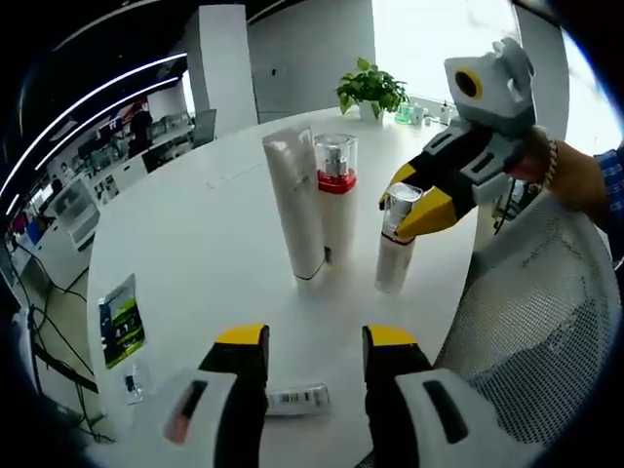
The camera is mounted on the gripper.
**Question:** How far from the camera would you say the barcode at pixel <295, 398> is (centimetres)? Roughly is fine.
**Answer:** 13 centimetres

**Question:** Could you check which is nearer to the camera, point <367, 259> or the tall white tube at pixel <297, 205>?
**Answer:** The tall white tube at pixel <297, 205>

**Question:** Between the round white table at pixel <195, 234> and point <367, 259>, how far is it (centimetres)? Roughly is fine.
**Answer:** 31 centimetres

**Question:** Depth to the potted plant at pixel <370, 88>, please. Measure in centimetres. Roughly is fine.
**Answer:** 82 centimetres

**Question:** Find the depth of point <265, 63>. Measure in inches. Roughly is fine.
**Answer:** 104 inches

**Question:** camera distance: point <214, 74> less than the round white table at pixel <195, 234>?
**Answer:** No

